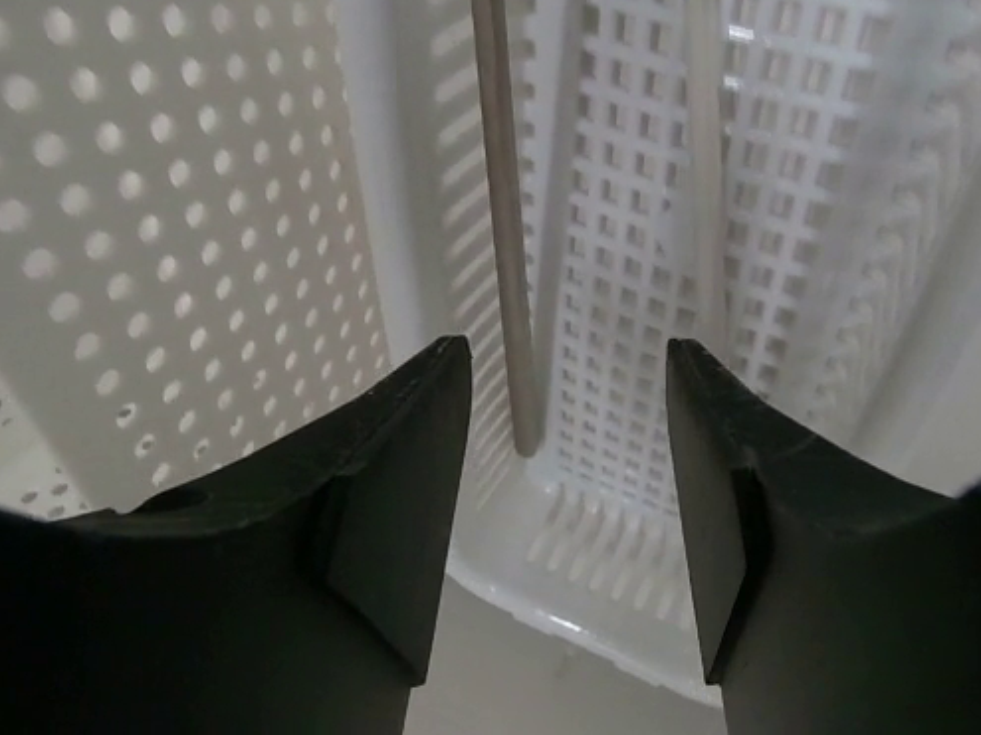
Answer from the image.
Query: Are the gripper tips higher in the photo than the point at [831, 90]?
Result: no
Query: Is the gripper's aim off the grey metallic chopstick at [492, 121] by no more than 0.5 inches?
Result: no
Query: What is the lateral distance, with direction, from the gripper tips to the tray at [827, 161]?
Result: right: 2 inches
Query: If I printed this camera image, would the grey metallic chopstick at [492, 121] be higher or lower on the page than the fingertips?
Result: higher
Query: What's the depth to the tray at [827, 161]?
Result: approximately 6 inches
